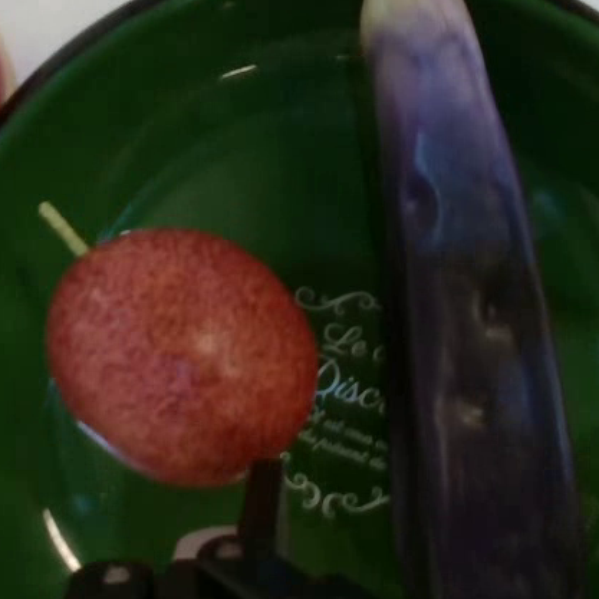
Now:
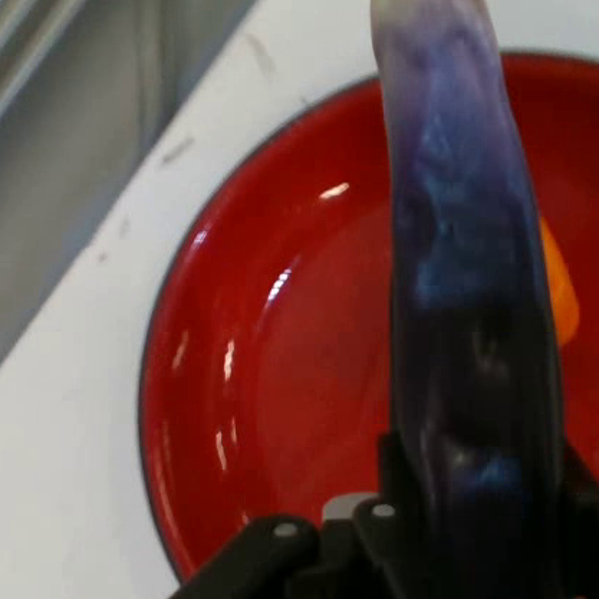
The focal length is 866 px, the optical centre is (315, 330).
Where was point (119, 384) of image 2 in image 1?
out of view
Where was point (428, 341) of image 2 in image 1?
moved
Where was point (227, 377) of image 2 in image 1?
out of view
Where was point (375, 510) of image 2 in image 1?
on the gripper
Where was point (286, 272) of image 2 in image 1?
out of view
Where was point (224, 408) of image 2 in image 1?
out of view
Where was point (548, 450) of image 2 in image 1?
moved
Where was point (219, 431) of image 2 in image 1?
out of view
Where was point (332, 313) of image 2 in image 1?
out of view
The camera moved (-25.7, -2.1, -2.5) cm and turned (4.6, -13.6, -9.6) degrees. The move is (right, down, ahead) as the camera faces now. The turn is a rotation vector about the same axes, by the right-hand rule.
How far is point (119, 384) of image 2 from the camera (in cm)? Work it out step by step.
In image 1: out of view, so can't triangulate
Depth by eye ≈ 37.7 cm
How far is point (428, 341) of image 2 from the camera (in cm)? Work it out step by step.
In image 1: it moved, so can't triangulate
Depth by eye ≈ 16.0 cm
